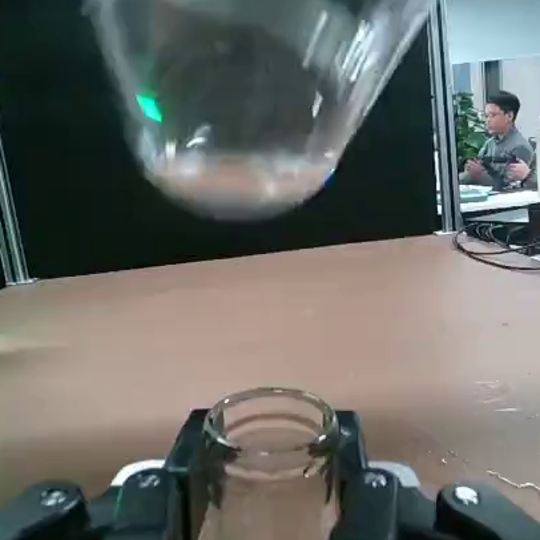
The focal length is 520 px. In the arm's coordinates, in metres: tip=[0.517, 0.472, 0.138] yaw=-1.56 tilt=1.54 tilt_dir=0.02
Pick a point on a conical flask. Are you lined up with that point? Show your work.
Conical flask: at (265, 507)
Going straight down, the gripper lands at: (276, 436)
Error right in the image ≈ -0.001 m
Error up in the image ≈ -0.033 m
Image right, in the arm's axes = (cos(yaw), sin(yaw)) = (cos(-1.56), sin(-1.56)) = (0.011, -1.000)
Image up, in the arm's axes = (-sin(yaw), cos(yaw)) = (1.000, 0.011)
Move = error right * image right + error up * image up = -0.001 * (0.011, -1.000) + (-0.033) * (1.000, 0.011) = (-0.033, 0.001) m
New position = tip + move = (0.517, 0.472) + (-0.033, 0.001) = (0.484, 0.473) m
Distance to move = sqrt((-0.033)^2 + 0.001^2) = 0.033 m
Lined up (within 0.02 m)? 0.033 >= 0.02, so no
